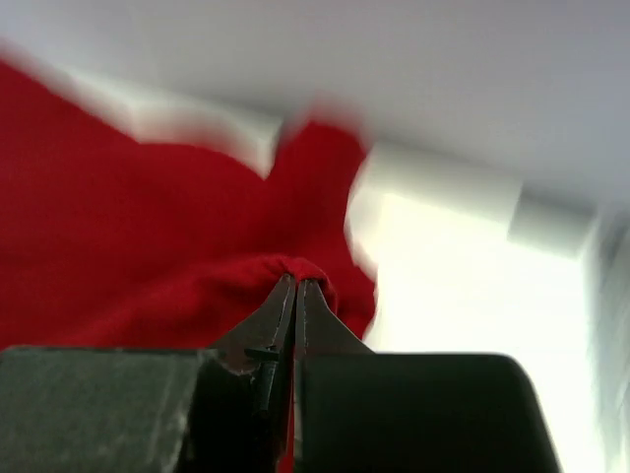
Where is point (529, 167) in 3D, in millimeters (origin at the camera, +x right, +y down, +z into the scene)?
(311, -110, 556)

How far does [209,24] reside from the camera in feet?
1.80

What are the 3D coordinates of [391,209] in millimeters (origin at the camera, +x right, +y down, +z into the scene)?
(122, -53, 622)

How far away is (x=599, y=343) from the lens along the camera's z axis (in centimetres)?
52.5

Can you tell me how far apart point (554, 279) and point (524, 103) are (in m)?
0.26

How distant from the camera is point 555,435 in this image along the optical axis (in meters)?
0.46

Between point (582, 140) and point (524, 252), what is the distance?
0.18 m

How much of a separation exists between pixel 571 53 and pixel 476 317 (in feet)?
1.10

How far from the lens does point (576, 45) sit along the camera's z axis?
40.5 cm

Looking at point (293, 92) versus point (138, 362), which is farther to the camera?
point (293, 92)

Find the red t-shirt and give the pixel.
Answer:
[128,246]

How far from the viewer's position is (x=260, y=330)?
3.55 inches

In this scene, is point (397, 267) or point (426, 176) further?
point (426, 176)

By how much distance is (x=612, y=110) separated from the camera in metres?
0.45

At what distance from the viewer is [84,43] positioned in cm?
64.4

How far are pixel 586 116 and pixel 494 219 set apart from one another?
195 mm

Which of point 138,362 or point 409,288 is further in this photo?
point 409,288

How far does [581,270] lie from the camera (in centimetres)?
57.2
